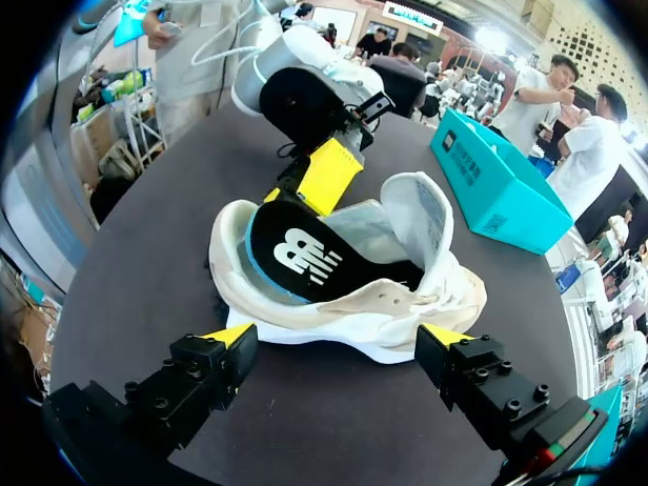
which one closer to camera, the surface at (x=382, y=255) or the surface at (x=356, y=185)?
Answer: the surface at (x=382, y=255)
which one closer to camera, the surface at (x=311, y=370) or the surface at (x=148, y=222)?
Answer: the surface at (x=311, y=370)
which one closer to camera, the surface at (x=311, y=201) or the surface at (x=376, y=209)?
Answer: the surface at (x=311, y=201)
